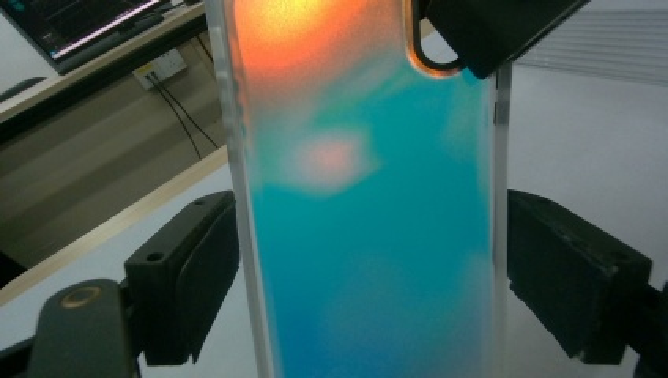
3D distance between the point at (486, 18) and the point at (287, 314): 0.083 meters.
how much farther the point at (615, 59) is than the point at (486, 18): 0.173 meters.
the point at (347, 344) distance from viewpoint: 0.089 meters.
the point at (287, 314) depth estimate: 0.086 meters.
